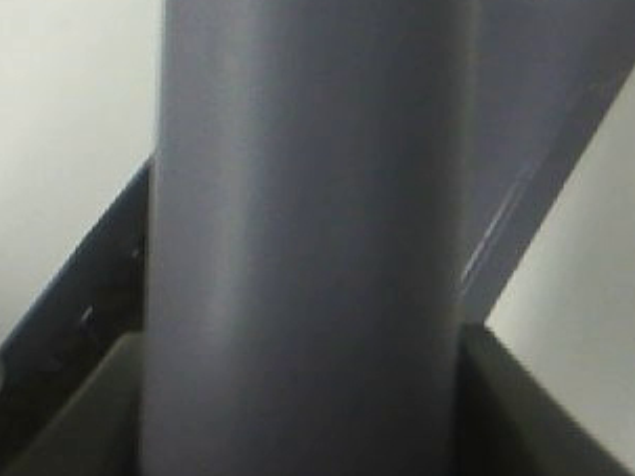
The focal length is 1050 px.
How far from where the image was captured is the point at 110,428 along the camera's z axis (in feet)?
0.309

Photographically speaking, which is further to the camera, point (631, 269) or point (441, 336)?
point (631, 269)

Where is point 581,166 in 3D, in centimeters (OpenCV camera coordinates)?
(6.7, -1.8, 26.8)

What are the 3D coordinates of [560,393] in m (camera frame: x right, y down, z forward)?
(0.060, 0.038, 0.267)

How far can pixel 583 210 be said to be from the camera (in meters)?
0.268

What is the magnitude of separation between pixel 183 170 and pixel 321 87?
0.048 feet

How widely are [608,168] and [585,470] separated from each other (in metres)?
0.188

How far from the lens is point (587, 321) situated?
0.265 meters

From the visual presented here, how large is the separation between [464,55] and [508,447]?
0.112 ft

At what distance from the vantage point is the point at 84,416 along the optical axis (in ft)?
0.316

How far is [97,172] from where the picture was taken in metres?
0.330

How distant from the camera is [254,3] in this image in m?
0.086

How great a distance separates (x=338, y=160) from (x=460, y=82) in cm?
1.4

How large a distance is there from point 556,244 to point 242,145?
0.638 ft

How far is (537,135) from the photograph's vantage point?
10.64 inches

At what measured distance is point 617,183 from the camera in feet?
0.869

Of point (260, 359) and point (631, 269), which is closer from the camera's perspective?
point (260, 359)

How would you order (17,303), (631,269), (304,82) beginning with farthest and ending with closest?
(17,303) > (631,269) > (304,82)

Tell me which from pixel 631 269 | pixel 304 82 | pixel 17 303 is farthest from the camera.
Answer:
pixel 17 303

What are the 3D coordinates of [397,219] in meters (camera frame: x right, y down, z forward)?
(0.007, -0.002, 0.090)

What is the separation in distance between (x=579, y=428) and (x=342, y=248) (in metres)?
0.028

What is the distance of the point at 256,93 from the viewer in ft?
0.285

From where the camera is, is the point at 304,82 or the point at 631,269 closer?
the point at 304,82
